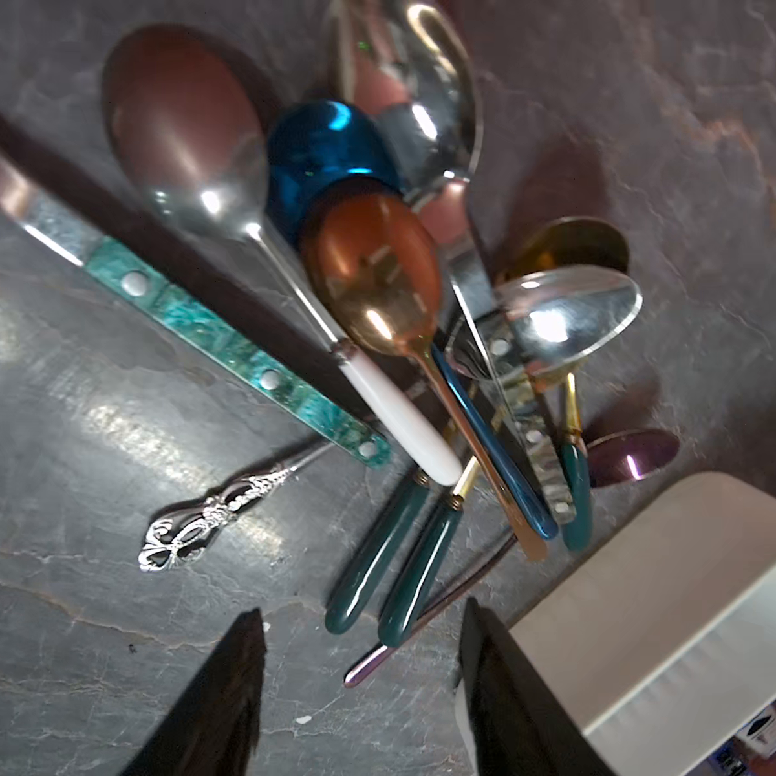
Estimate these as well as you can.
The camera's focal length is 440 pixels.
In the camera view, which side of the white-handled spoon at (187, 134), left or right, faces away from the gripper?
A: left B: right
A
In the camera view, does sliding the white-handled spoon at (187, 134) away from the copper spoon at (374, 268) mean moving it left or right?
A: right B: left
B
If a reach ended at the copper spoon at (374, 268) instead of the green-handled steel spoon at (221, 335), which way must the arm go to fix it, right or left?
A: left B: right
A
